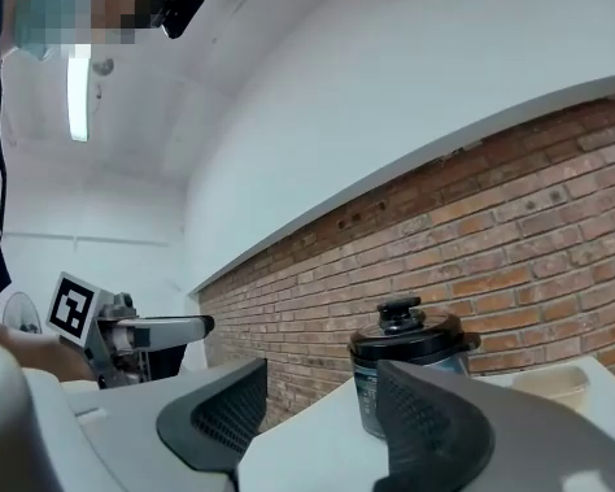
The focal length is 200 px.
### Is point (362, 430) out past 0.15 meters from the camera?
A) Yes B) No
A

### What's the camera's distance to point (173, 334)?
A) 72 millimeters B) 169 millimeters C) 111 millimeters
B

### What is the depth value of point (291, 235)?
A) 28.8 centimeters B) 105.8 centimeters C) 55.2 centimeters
B

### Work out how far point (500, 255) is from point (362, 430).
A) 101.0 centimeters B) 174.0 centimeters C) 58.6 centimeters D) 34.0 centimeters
C

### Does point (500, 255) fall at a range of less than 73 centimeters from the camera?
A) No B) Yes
B

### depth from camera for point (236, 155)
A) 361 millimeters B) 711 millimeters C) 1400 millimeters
C

